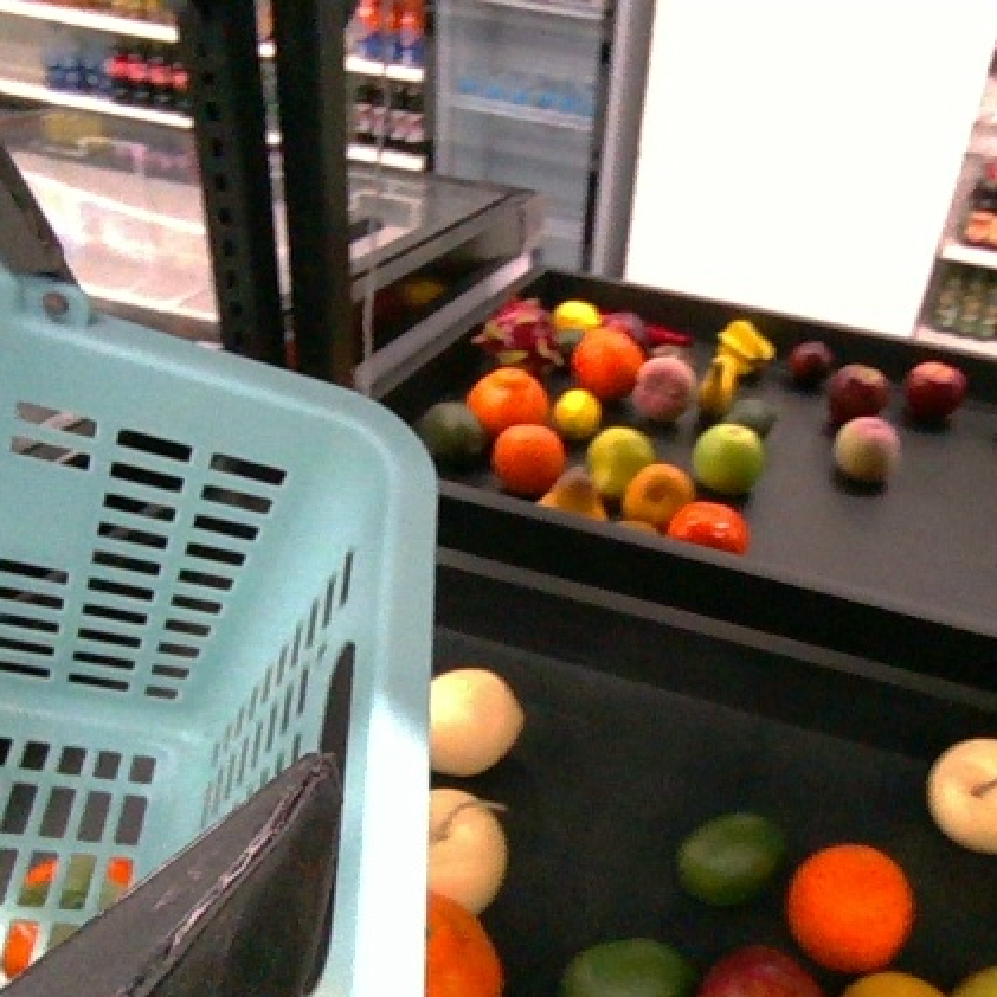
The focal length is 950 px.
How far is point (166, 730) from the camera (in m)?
0.41
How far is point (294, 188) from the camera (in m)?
0.76
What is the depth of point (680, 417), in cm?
128.6
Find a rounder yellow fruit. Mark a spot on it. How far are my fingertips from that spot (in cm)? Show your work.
Where the fingertips would meet: pixel (713, 791), depth ~ 10.0 cm
Rounder yellow fruit: pixel (474, 704), depth ~ 68.9 cm
Ahead = object depth - fingertip depth = 68.9 - 10.0 = 58.9 cm
Right of the fingertips ~ -12.8 cm
Down from the fingertips ~ 6.9 cm
Straight-line distance = sqrt(ahead**2 + right**2 + down**2) = sqrt(58.9**2 + (-12.8)**2 + 6.9**2) = 60.7 cm
